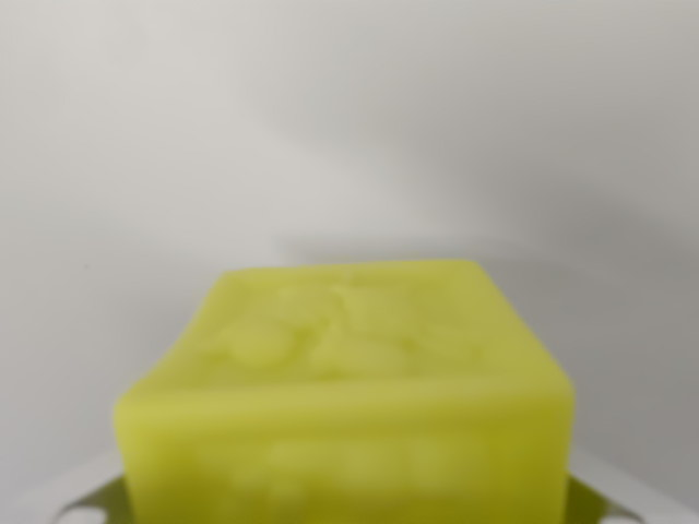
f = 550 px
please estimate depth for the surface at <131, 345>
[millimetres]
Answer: approximately 152 mm
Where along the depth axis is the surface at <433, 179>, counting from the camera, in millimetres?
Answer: approximately 139 mm
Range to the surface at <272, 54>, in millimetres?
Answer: approximately 131 mm
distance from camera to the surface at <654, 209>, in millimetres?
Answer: approximately 141 mm
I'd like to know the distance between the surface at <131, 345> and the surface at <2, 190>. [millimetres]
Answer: approximately 51 mm
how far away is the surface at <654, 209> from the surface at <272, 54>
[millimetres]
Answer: approximately 102 mm
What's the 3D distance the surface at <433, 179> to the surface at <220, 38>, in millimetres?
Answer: approximately 61 mm
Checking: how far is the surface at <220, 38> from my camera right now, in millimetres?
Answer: approximately 130 mm
